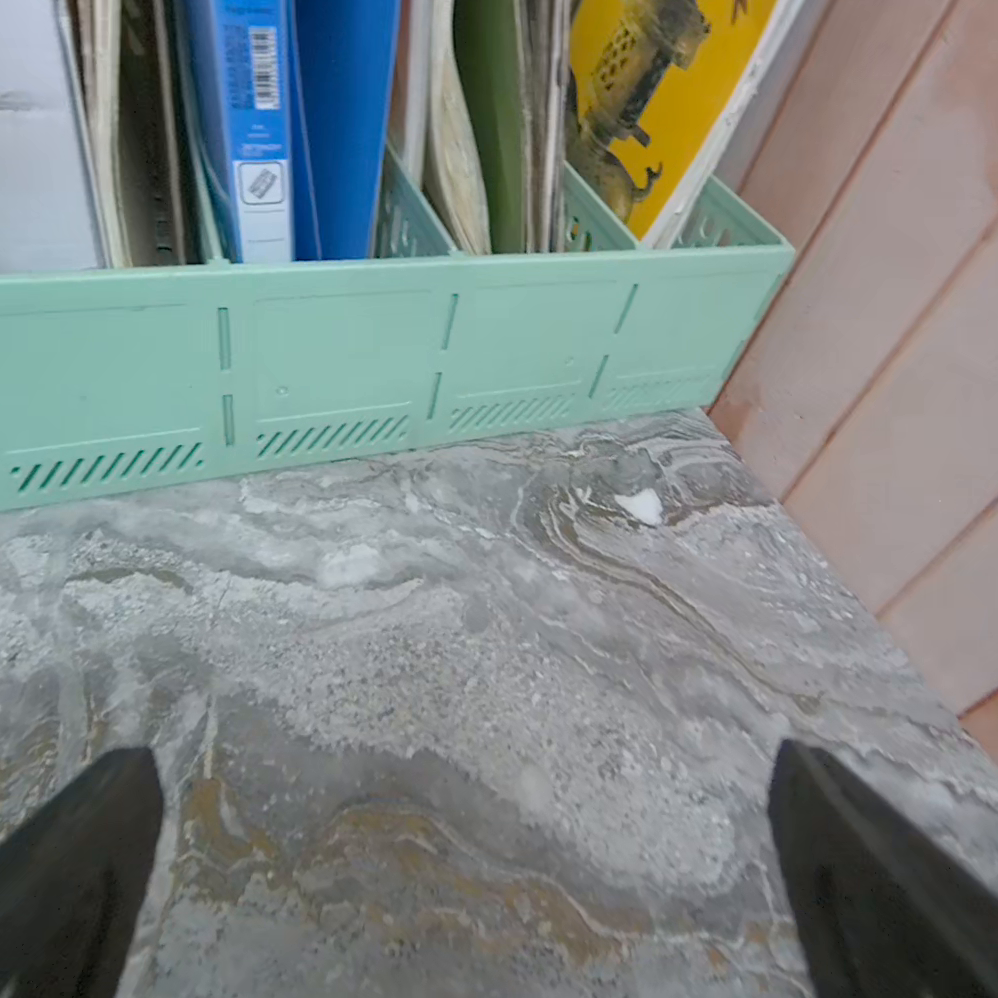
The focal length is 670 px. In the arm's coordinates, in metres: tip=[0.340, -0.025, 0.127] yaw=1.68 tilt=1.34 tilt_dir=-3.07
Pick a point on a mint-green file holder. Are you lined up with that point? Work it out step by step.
Mint-green file holder: at (104, 380)
Where the gripper would land if lowered vertically: (401, 990)
Gap right in the picture ≈ -0.114 m
Gap up in the picture ≈ 0.129 m
Picture right, in the arm's axes = (cos(yaw), sin(yaw)) = (cos(1.68), sin(1.68)) = (-0.109, 0.994)
Picture up, in the arm's axes = (-sin(yaw), cos(yaw)) = (-0.994, -0.109)
Move = gap right · picture right + gap up · picture up = -0.114 · (-0.109, 0.994) + 0.129 · (-0.994, -0.109) = (-0.116, -0.127) m
New position = tip + move = (0.340, -0.025) + (-0.116, -0.127) = (0.224, -0.152) m
Distance to move = √((-0.116)² + (-0.127)²) = 0.172 m
Lined up (within 0.02 m)? 0.172 ≥ 0.02, so no
